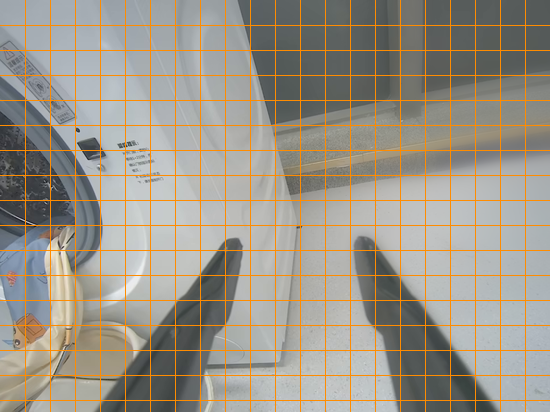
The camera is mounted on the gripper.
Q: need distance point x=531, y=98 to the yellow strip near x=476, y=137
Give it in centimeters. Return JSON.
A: {"answer_cm": 35.3}
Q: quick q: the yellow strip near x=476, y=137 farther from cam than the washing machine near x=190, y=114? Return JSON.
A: {"answer": true}
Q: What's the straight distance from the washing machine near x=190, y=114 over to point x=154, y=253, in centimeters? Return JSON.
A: {"answer_cm": 18.5}
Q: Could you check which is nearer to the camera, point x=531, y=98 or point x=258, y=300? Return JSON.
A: {"answer": "point x=258, y=300"}
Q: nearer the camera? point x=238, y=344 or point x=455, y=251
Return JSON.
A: {"answer": "point x=238, y=344"}
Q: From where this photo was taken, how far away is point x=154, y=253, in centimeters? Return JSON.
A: {"answer_cm": 38.3}
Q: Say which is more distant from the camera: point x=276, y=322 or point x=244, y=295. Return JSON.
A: {"answer": "point x=276, y=322"}
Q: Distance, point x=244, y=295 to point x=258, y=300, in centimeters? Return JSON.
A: {"answer_cm": 5.3}
